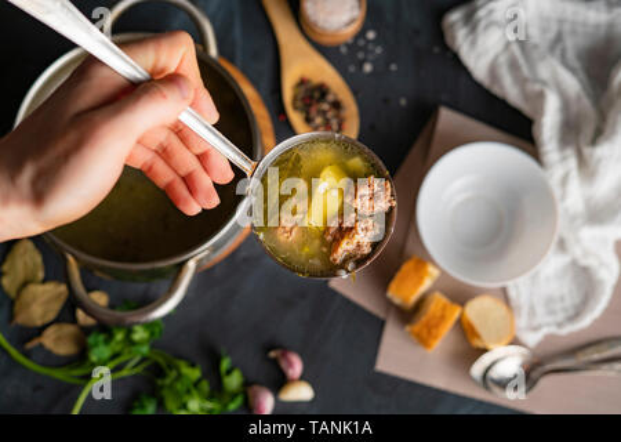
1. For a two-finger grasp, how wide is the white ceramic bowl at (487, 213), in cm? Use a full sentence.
The width of the white ceramic bowl at (487, 213) is 12.1 centimetres.
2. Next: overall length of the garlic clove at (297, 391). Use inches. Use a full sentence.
Lengthwise, the garlic clove at (297, 391) comes in at around 1.1 inches.
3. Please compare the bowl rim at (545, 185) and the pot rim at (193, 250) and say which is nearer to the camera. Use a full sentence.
Of the bowl rim at (545, 185) and the pot rim at (193, 250), the shallower in depth is the pot rim.
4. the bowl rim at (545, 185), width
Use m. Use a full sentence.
The real-world width of the bowl rim at (545, 185) is close to 0.120 metres.
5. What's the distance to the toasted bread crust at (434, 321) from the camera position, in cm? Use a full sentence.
Measured from the camera, the toasted bread crust at (434, 321) is 67.0 centimetres away.
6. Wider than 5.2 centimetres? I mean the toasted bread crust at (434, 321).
no
